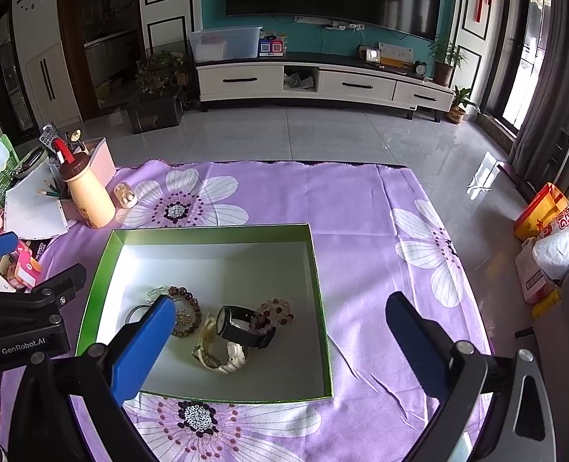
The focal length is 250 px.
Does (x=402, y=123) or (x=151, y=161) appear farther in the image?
(x=402, y=123)

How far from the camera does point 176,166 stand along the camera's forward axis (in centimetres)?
51.2

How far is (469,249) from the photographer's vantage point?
95.8 centimetres

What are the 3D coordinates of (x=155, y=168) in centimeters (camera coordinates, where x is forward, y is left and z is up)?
(49.8, 28.7, 13.8)

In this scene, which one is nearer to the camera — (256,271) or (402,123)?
(256,271)

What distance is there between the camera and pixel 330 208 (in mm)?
440

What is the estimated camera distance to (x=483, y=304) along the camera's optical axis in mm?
765

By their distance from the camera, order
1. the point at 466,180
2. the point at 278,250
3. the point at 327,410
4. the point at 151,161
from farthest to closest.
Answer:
the point at 466,180
the point at 151,161
the point at 278,250
the point at 327,410

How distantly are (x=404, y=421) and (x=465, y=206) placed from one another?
1330mm

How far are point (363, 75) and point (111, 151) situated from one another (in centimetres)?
186.3

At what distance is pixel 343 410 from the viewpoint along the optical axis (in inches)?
9.13

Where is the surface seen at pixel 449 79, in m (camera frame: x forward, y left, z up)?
(1.580, -1.483, 1.336)

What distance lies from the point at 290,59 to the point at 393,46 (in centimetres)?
91.6

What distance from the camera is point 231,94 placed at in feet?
5.190

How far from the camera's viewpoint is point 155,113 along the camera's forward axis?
4.729ft

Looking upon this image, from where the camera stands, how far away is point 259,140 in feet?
4.661

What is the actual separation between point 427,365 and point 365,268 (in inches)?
11.80

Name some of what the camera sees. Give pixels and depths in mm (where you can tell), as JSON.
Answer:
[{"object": "black watch", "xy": [241, 327]}, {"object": "brown bead bracelet", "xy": [186, 302]}, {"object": "cream watch", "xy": [220, 356], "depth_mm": 270}, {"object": "pink bead bracelet", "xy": [275, 311]}, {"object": "brown lid", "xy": [76, 166], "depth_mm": 300}]
